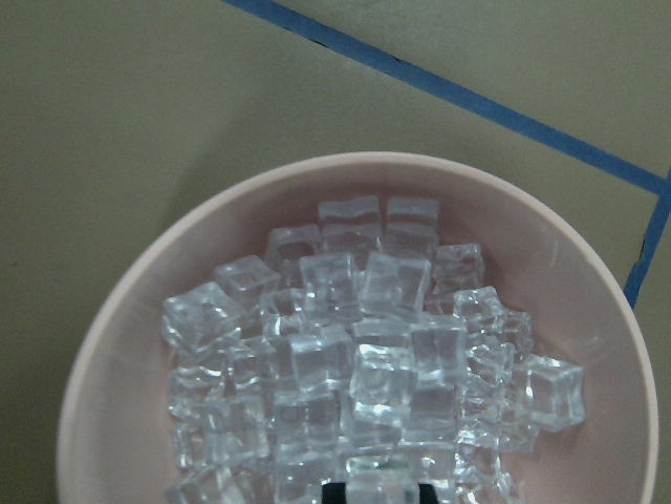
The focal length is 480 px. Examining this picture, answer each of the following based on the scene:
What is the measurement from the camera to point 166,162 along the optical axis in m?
0.238

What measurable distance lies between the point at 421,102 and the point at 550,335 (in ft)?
0.429

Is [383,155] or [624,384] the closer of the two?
[383,155]

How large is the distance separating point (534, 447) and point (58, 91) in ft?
0.908

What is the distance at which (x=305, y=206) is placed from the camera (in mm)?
190

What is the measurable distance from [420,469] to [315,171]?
0.441 ft

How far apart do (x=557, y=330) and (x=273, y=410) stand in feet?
0.404

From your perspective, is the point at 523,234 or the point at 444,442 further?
the point at 444,442

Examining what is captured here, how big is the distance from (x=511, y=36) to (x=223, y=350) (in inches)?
8.48

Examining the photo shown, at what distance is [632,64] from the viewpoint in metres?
0.266

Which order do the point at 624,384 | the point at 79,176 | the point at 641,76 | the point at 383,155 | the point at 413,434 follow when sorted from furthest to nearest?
1. the point at 641,76
2. the point at 79,176
3. the point at 413,434
4. the point at 624,384
5. the point at 383,155

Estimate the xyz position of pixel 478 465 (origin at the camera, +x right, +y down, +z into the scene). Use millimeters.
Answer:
(62, 94, 212)

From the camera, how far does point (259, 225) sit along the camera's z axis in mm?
193

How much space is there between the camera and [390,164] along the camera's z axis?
15.8cm

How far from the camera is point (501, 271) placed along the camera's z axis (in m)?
0.210

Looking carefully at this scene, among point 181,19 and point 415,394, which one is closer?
point 415,394

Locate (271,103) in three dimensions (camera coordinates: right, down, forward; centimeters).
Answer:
(-3.3, -7.4, 24.3)

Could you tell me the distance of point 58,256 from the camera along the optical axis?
0.235 meters

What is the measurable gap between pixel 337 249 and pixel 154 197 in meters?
0.102

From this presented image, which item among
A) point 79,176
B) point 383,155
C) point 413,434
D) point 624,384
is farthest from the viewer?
point 79,176

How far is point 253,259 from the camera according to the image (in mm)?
209

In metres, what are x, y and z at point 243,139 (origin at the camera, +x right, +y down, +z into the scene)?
(-0.046, -0.056, 0.242)

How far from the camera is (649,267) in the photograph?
0.900ft
